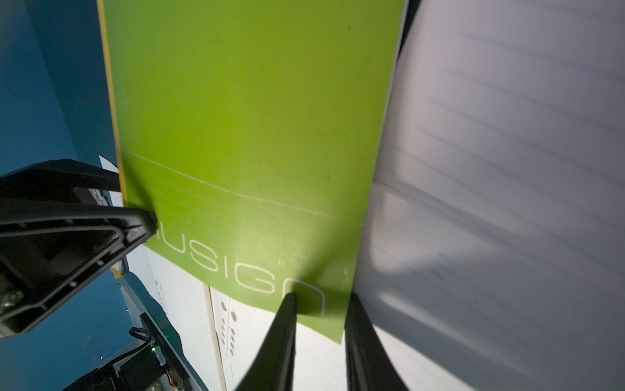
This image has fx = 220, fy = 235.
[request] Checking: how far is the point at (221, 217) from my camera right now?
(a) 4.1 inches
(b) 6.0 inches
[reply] (a)
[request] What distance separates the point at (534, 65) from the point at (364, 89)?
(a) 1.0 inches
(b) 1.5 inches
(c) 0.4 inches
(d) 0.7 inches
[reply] (b)
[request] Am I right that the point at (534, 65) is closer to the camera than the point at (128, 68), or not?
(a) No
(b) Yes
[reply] (b)
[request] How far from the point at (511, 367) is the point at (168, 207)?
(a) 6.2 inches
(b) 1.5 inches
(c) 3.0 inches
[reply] (a)
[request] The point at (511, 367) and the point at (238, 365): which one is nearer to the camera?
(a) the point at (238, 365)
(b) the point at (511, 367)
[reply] (b)
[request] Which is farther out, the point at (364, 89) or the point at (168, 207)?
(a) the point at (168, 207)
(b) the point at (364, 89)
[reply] (a)
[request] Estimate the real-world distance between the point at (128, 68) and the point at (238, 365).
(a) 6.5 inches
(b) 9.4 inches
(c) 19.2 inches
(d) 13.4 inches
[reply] (b)
